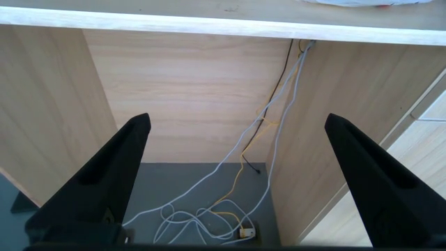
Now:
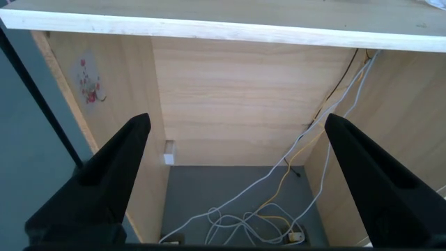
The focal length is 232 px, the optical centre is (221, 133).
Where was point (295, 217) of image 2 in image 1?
[247, 213]
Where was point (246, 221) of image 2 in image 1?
[198, 217]
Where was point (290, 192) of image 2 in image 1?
[247, 188]
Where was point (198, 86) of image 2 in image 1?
[139, 81]
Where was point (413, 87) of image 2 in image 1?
[332, 80]
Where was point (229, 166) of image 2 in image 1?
[190, 163]
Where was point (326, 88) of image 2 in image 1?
[269, 83]
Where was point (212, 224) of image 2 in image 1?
[163, 220]
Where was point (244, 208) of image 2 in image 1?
[198, 203]
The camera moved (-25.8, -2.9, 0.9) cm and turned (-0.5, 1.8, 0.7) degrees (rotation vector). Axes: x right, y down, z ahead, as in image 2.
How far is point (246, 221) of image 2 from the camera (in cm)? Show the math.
Same point in image 1: (198, 217)
Lens distortion: small
With the camera's turn undone = (198, 217) rotated by (0.5, -1.8, -0.7) degrees = (192, 215)
Shift in x = 192 - 246 = -54 px
Pixels from centre = 192 - 221 = -29 px
Depth = (focal length * move right - pixels from centre * move ahead) / shift = (232 * (-25.8) - (-29) * 0.9) / (-54) = (-5985.6 - (-26.1)) / (-54) = -5959.5 / (-54) = 110.4 cm
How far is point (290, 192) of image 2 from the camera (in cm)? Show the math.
Same point in image 1: (247, 188)
Lens distortion: small
With the camera's turn undone = (247, 188) rotated by (0.5, -1.8, -0.7) degrees = (240, 185)
Shift in x = 240 - 290 = -50 px
Pixels from centre = 240 - 221 = 19 px
Depth = (focal length * move right - pixels from centre * move ahead) / shift = (232 * (-25.8) - 19 * 0.9) / (-50) = (-5985.6 - 17.1) / (-50) = -6002.7 / (-50) = 120.1 cm
